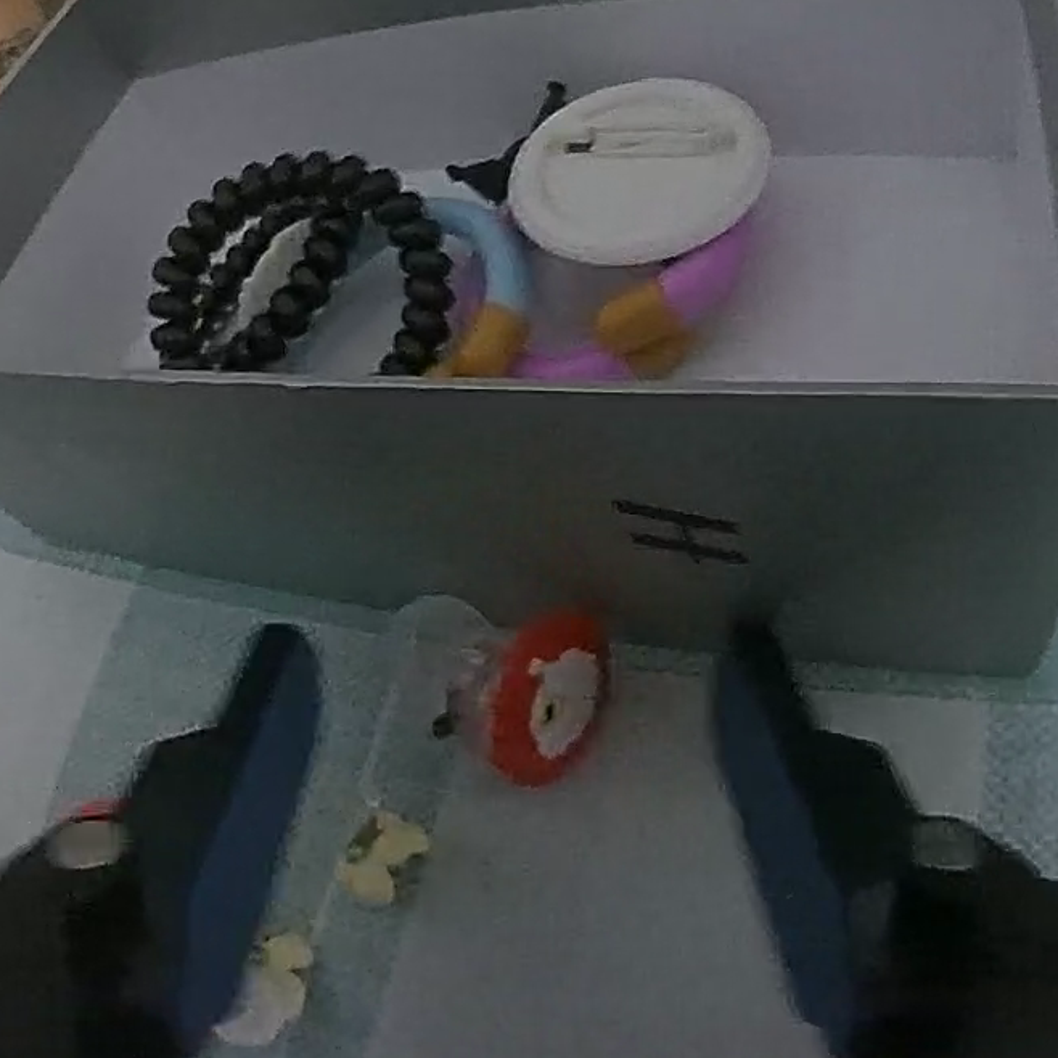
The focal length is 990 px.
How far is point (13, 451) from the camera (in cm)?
13.5
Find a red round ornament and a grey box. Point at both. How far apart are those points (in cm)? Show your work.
Red round ornament: pixel (549, 709), depth ≈ 11.6 cm
Grey box: pixel (335, 470), depth ≈ 10.6 cm
Difference across the image ≈ 3.8 cm
Depth difference = 11.6 - 10.6 = 1.0 cm
Straight-line distance = √(difference across the image² + depth difference²) = √(3.8² + 1.0²) = 3.9 cm
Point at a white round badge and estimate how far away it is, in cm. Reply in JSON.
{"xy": [639, 171], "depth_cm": 15.2}
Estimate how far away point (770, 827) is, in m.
0.087
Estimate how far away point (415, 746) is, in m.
0.135
